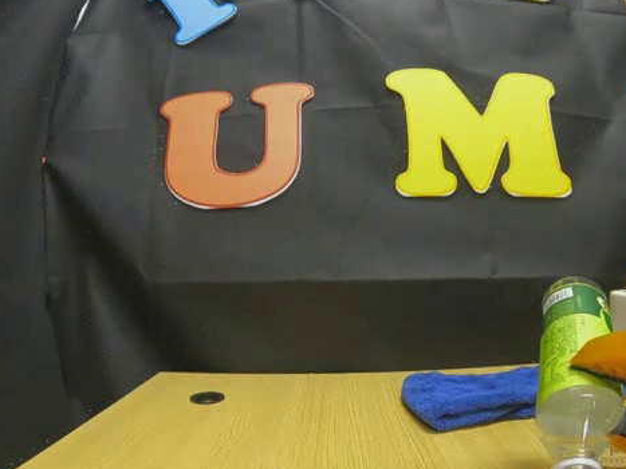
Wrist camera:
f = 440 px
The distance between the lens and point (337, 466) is 13.7 inches.
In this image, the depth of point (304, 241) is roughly 28.5 inches.
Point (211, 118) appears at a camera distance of 31.2 inches.
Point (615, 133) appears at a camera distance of 26.2 inches.
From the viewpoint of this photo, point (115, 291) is 29.8 inches away.
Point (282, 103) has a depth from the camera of 30.7 inches.
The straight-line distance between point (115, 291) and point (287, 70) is 23.2 inches.
